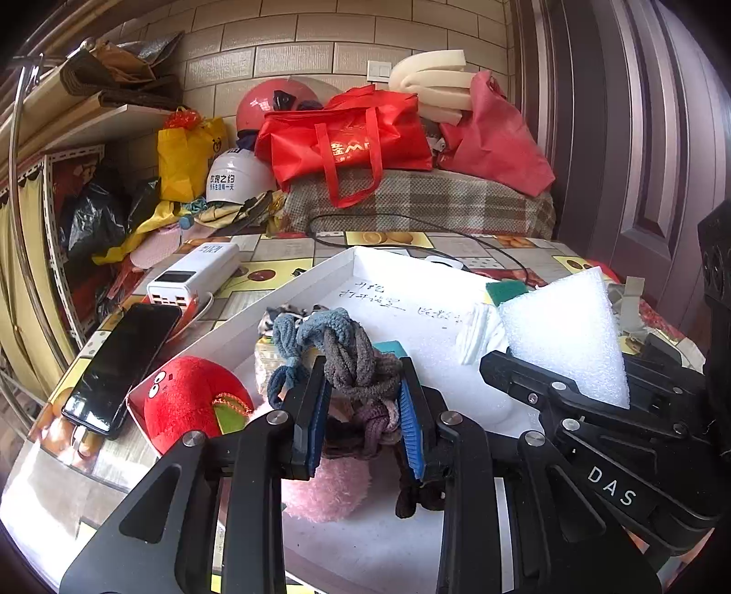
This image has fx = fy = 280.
Find a white tray. Give the pixel, then the depth in cm.
(x=426, y=304), 30.5cm
Looking at this photo, what's the depth of the surface at (x=403, y=511)? Tell me briefly.
10.6cm.
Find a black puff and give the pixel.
I don't see the black puff anywhere in the frame.
